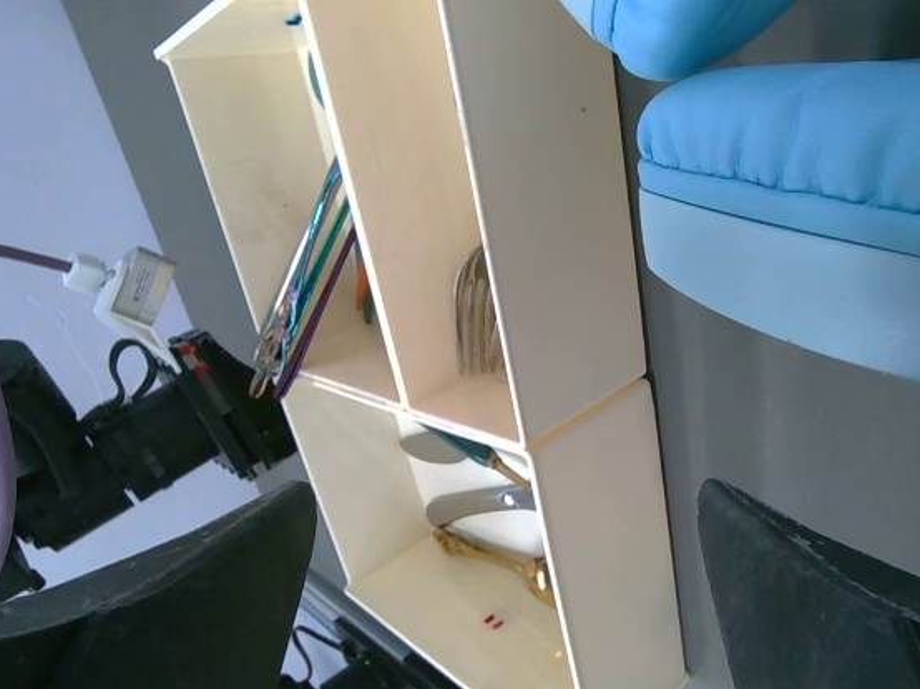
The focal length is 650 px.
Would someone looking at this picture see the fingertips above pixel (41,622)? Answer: Yes
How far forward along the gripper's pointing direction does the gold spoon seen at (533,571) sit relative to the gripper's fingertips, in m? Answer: 0.082 metres
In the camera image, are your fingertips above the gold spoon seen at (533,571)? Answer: Yes
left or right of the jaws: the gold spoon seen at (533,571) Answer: Right
